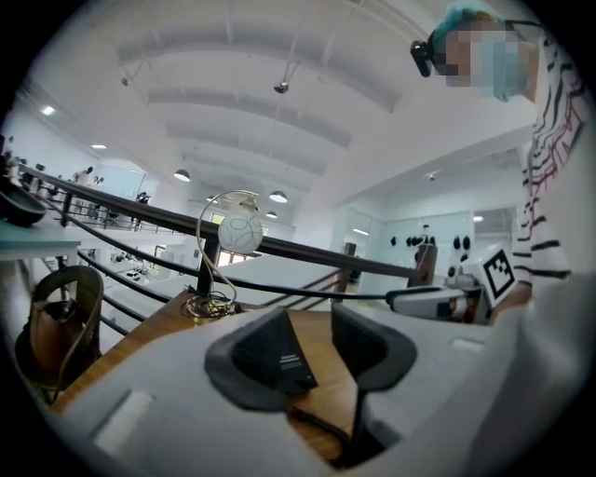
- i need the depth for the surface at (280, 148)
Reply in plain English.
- From the lens, the surface at (280, 148) is about 3.85 m away.
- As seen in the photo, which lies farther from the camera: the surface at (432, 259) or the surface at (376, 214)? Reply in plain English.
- Of the two, the surface at (432, 259) and the surface at (376, 214), the farther is the surface at (376, 214).
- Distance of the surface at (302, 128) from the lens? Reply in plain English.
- In this image, the depth of the surface at (302, 128) is roughly 3.03 m.
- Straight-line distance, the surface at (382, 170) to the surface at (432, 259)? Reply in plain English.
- The real-world distance between the surface at (382, 170) and the surface at (432, 259) is approximately 1.68 m.
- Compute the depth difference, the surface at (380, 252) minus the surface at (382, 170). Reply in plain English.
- The extra depth of the surface at (380, 252) over the surface at (382, 170) is 2.14 m.
